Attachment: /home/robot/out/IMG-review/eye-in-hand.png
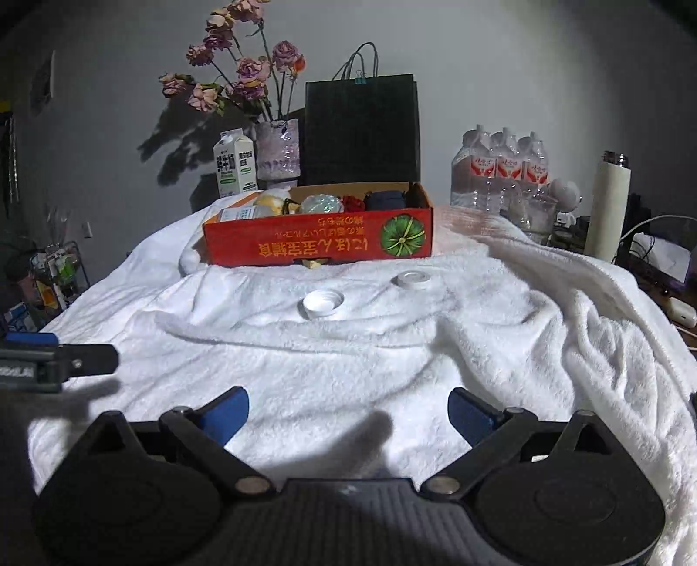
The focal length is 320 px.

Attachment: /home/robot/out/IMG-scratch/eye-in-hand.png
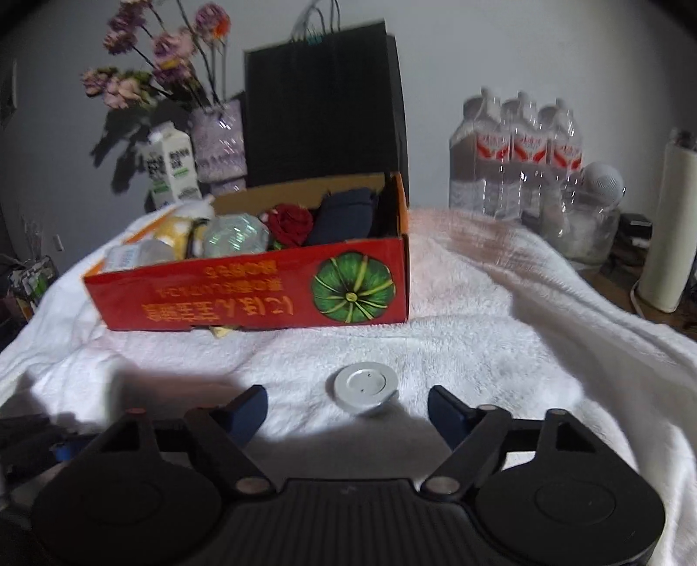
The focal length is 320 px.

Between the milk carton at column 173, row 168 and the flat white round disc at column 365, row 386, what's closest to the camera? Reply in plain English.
Comparing the milk carton at column 173, row 168 and the flat white round disc at column 365, row 386, the smaller distance from the camera belongs to the flat white round disc.
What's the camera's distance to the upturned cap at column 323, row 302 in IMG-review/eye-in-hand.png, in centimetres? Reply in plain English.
From where the picture was taken, the upturned cap at column 323, row 302 in IMG-review/eye-in-hand.png is about 32.7 cm away.
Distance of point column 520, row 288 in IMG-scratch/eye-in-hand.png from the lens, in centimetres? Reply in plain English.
Looking through the camera, point column 520, row 288 in IMG-scratch/eye-in-hand.png is about 22.2 cm away.
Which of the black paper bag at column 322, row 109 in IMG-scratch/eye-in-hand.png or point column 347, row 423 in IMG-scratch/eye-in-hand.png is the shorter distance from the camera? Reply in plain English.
Between the black paper bag at column 322, row 109 in IMG-scratch/eye-in-hand.png and point column 347, row 423 in IMG-scratch/eye-in-hand.png, the one closer to the camera is point column 347, row 423 in IMG-scratch/eye-in-hand.png.
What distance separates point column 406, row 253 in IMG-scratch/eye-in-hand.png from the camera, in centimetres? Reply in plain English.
The depth at point column 406, row 253 in IMG-scratch/eye-in-hand.png is 20.2 cm.
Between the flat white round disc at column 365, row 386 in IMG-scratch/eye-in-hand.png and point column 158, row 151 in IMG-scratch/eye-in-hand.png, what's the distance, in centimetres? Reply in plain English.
The 3D distance between the flat white round disc at column 365, row 386 in IMG-scratch/eye-in-hand.png and point column 158, row 151 in IMG-scratch/eye-in-hand.png comes to 54.9 cm.
